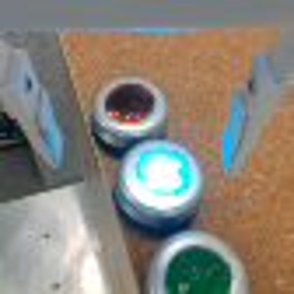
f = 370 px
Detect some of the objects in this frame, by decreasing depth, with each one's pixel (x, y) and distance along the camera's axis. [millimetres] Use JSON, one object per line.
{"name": "silver button with red top", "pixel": [127, 110], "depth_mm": 310}
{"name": "silver button with blue light", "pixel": [159, 183], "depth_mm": 266}
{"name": "silver button with green top", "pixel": [190, 260], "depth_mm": 239}

